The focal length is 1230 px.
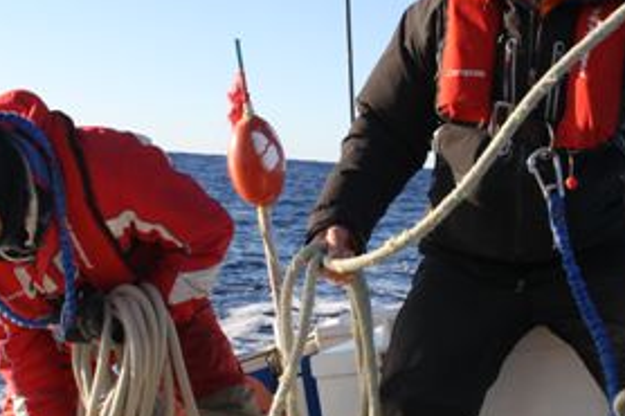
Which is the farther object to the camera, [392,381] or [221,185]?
[221,185]

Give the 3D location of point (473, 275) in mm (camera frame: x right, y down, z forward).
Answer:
(323, 135, 2451)

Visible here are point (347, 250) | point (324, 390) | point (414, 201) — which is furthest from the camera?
point (414, 201)

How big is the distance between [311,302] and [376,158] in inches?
22.8

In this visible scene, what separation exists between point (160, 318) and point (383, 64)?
0.70 metres

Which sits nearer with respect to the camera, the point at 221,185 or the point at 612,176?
the point at 612,176

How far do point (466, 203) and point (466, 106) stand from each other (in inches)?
7.4

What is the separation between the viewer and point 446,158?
2.46m

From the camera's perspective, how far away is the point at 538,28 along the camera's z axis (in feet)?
7.79

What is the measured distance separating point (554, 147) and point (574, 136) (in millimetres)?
43

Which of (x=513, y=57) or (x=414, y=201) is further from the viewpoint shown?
(x=414, y=201)

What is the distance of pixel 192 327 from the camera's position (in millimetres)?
2979

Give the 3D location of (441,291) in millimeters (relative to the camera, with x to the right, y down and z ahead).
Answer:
(259, 166, 2446)

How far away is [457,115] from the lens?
94.8 inches

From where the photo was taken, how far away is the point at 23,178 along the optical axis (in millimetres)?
2504

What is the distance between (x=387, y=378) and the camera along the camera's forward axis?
242 cm

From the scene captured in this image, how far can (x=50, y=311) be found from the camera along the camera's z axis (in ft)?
8.92

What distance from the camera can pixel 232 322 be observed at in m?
9.99

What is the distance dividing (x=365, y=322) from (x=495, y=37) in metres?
0.65

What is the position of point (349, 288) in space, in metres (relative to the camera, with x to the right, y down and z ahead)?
(0.07, 0.14, 2.16)

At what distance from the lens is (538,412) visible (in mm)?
2565

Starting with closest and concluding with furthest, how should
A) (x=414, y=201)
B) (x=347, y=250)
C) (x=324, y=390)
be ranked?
(x=347, y=250) < (x=324, y=390) < (x=414, y=201)

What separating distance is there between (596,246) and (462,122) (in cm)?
36
